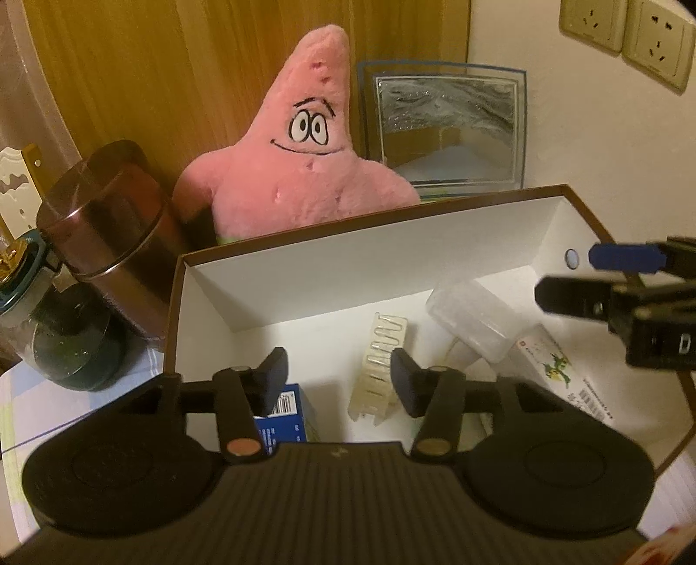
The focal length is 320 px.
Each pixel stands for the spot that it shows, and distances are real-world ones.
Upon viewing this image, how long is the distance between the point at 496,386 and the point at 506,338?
0.23 metres

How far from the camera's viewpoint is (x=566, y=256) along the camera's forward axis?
261 mm

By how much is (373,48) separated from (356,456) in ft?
1.26

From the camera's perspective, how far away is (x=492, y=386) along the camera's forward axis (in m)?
0.09

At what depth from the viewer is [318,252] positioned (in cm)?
24.6

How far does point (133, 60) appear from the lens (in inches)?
7.40

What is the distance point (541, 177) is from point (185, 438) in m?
0.49

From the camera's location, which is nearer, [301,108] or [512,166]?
[301,108]

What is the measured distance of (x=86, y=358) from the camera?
23.8cm

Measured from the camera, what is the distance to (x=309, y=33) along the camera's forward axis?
223mm

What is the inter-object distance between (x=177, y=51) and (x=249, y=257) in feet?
0.65

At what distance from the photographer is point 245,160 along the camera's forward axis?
0.26 metres

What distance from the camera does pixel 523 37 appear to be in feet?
0.93

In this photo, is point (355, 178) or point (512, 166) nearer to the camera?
point (355, 178)

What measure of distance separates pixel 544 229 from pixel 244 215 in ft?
0.94

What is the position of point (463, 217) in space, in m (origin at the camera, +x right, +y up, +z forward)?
(0.100, 0.047, 0.246)

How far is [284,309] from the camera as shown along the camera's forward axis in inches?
11.63

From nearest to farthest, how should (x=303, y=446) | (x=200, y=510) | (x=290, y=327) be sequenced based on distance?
1. (x=200, y=510)
2. (x=303, y=446)
3. (x=290, y=327)

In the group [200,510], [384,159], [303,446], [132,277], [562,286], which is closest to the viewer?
[200,510]

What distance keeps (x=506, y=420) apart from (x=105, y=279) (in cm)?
26.8

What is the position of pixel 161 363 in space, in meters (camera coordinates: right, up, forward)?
(-0.186, -0.092, 0.294)

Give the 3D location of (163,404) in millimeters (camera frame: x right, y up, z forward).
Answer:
(-48, -35, 73)
